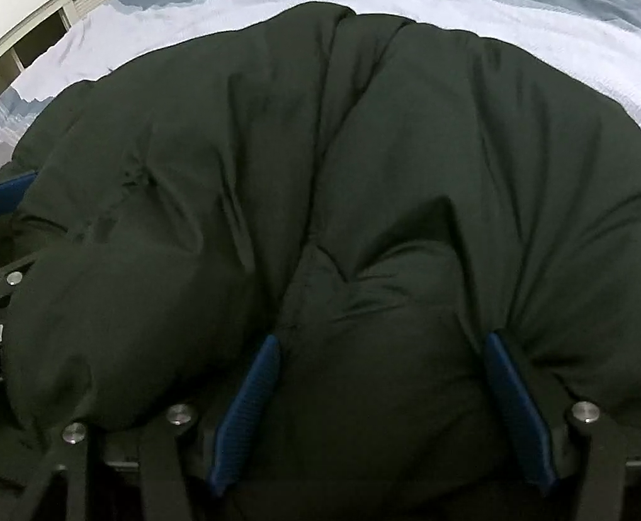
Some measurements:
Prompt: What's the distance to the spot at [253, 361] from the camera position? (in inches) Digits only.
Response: 4.0

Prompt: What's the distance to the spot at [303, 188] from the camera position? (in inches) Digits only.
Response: 5.6

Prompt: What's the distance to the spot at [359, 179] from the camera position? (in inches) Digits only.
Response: 5.4

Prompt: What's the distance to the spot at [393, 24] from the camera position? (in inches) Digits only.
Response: 6.5

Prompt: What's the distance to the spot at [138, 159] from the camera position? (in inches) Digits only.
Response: 5.8

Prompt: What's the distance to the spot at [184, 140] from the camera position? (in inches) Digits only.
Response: 5.6

